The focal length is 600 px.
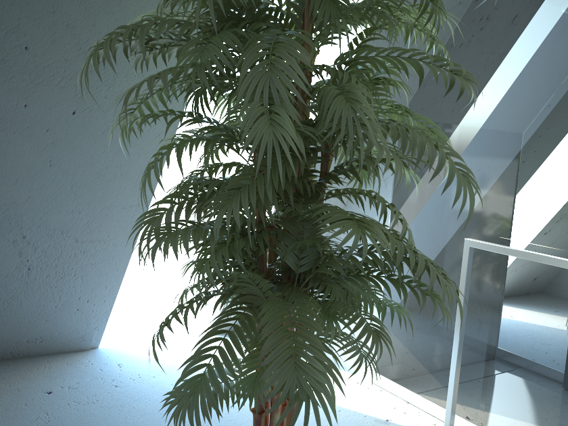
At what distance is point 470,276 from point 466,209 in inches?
11.3

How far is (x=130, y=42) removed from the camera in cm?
147

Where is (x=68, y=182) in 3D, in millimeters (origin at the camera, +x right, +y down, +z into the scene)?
(-853, -122, 2417)

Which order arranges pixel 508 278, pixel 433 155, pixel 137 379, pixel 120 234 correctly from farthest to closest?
pixel 137 379, pixel 120 234, pixel 508 278, pixel 433 155

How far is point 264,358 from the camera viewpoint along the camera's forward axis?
1638mm

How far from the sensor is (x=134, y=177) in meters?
2.53

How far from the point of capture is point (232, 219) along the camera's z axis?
1.52 metres

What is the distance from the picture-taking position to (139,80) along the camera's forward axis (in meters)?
2.21

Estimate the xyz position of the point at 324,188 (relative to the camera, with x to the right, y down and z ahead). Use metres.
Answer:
(0.11, -0.07, 1.60)

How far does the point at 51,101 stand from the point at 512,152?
176 cm

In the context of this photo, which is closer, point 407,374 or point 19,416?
point 19,416

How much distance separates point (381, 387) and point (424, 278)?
0.64m

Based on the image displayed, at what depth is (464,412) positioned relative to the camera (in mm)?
2583

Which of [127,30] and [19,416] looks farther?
[19,416]

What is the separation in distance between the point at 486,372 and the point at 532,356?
0.25 meters

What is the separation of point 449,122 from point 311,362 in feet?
5.79

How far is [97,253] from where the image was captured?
278 centimetres

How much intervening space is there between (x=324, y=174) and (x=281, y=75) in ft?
1.39

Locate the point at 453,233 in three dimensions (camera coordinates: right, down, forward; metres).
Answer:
(0.75, 0.09, 2.64)

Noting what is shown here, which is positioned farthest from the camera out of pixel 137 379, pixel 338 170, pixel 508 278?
pixel 137 379

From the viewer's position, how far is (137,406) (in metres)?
2.64

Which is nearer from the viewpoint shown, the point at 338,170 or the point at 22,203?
the point at 338,170

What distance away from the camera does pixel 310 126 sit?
1308mm
